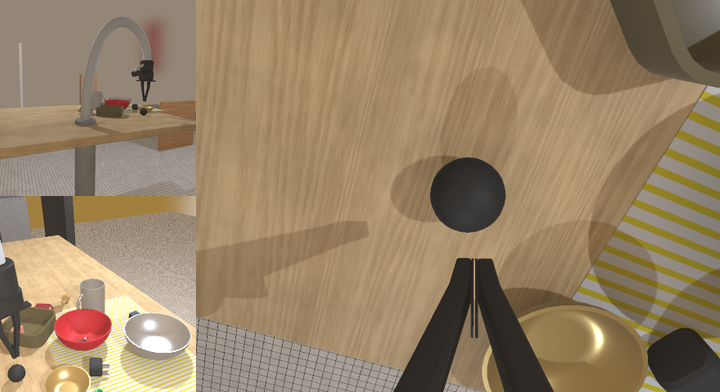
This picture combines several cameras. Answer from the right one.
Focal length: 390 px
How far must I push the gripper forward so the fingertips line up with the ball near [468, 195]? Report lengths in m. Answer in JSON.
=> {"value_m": 0.037}
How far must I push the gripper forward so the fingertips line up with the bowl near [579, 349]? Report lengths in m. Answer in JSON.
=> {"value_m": 0.070}
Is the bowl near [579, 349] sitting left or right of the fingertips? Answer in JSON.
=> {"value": "right"}
